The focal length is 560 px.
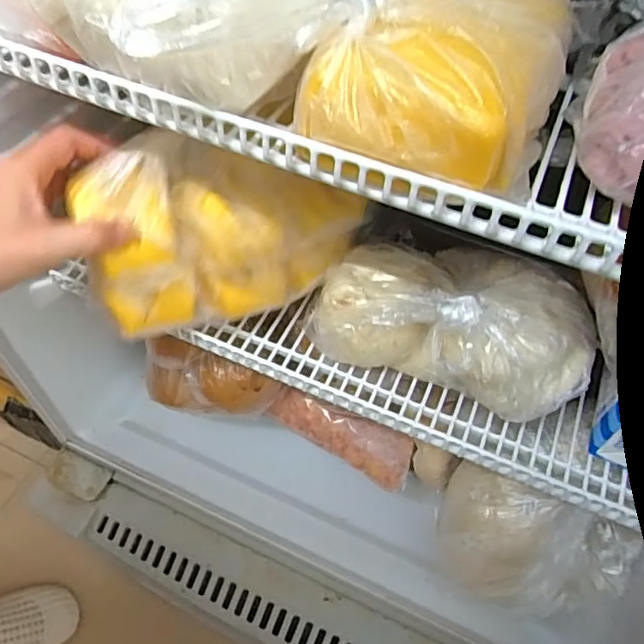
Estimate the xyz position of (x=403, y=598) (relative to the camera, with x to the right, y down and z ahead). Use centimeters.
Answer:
(8.0, 27.1, 55.2)

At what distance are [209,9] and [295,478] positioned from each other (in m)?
0.50

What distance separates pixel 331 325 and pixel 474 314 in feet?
0.34

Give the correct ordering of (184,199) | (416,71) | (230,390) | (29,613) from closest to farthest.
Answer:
(416,71)
(184,199)
(230,390)
(29,613)

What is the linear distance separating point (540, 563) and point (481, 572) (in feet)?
0.32

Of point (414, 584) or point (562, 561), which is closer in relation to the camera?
point (562, 561)

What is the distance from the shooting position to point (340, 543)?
22.72 inches

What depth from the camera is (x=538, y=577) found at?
40.1 cm

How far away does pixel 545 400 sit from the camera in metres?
0.35

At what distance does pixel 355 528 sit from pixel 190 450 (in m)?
0.20

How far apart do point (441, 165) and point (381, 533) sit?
1.493ft

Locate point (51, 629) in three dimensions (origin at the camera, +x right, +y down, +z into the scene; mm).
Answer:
(-396, 451, 826)

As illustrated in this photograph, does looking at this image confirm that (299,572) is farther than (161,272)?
Yes

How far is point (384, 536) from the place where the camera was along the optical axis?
58.1 centimetres

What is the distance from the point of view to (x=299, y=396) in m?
0.57

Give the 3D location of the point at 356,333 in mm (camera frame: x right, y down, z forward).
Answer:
(24, 8, 389)

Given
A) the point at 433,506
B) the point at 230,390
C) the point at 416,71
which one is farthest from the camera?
the point at 433,506

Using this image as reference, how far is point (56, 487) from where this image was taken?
65.1 centimetres

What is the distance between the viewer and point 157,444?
63.2 centimetres

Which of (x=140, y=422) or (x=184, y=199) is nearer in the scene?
(x=184, y=199)

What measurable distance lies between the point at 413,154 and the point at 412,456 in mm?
385

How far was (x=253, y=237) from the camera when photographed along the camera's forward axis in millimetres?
369

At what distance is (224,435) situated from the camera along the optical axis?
0.65m
